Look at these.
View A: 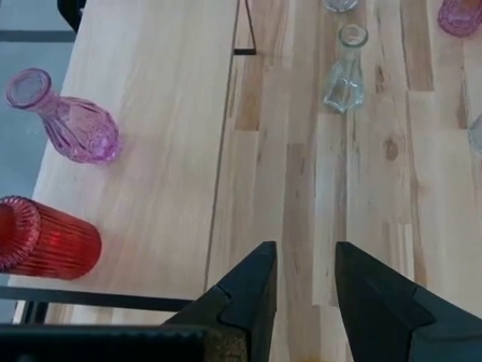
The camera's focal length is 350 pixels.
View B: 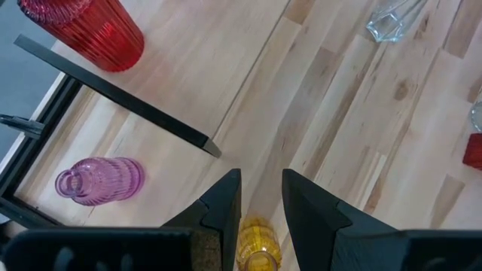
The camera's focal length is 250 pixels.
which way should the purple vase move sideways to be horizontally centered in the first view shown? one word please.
right
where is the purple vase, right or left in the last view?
left
